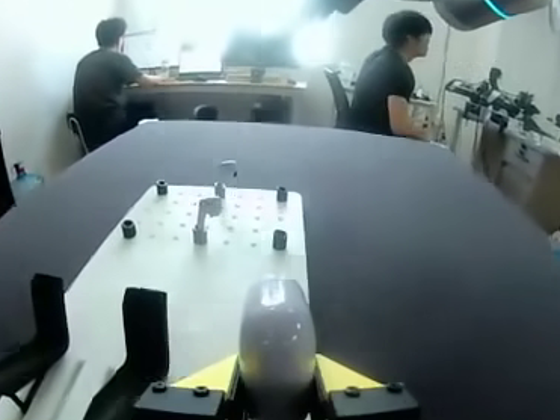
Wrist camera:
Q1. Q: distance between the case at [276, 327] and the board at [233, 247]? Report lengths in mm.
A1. Approximately 154 mm

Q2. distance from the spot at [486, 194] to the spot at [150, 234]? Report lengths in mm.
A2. Approximately 454 mm

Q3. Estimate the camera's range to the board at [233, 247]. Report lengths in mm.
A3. Approximately 231 mm

